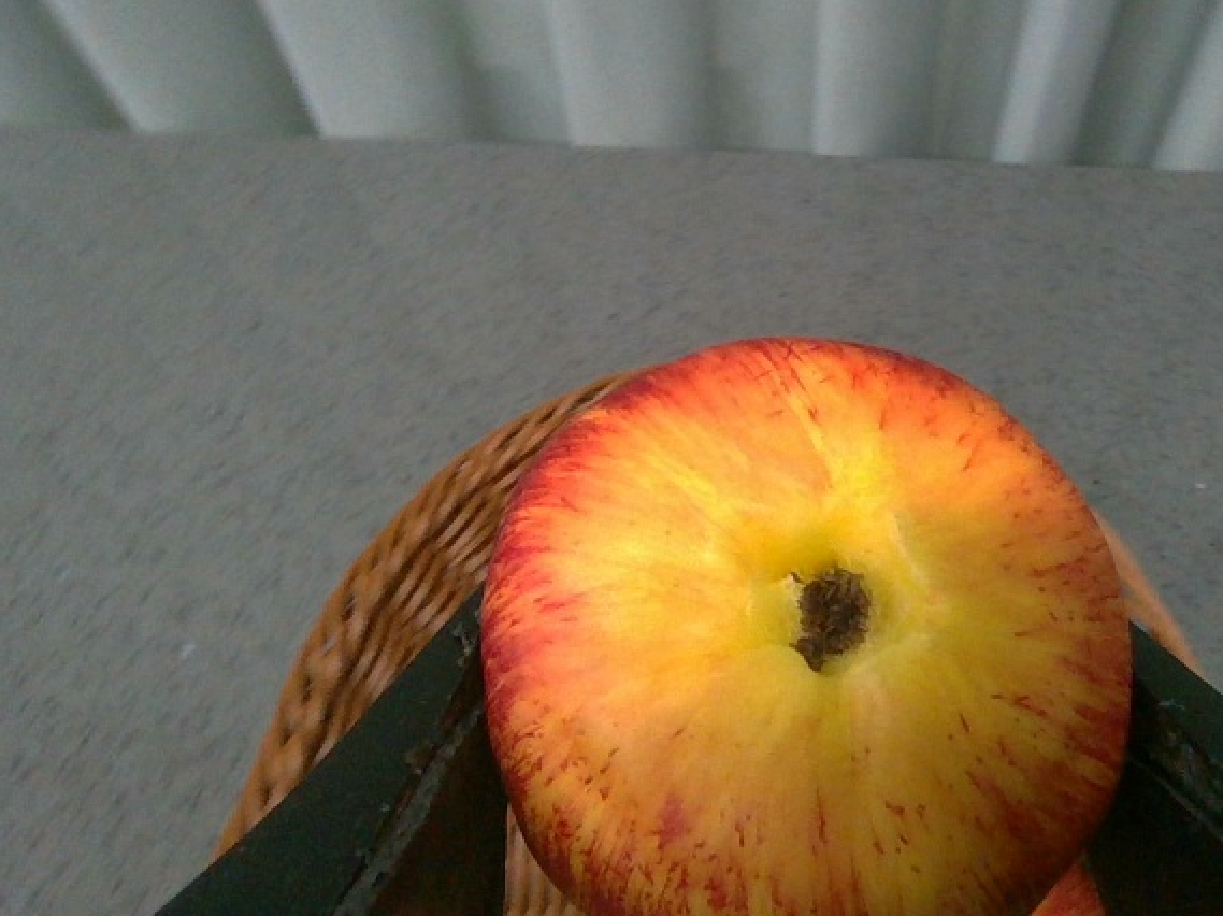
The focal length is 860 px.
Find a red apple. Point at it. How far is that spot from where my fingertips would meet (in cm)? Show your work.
Where the fingertips would meet: pixel (762, 593), depth ≈ 10.2 cm
Red apple: pixel (809, 656), depth ≈ 7.0 cm
Ahead = object depth − fingertip depth = 7.0 − 10.2 = -3.2 cm
Right of the fingertips ≈ 0.1 cm
Down from the fingertips ≈ -0.1 cm
Total distance = √(ahead² + right² + down²) = √((-3.2)² + 0.1² + (-0.1)²) = 3.2 cm
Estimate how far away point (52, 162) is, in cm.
56.8
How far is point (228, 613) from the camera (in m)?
0.333
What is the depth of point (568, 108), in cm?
49.5
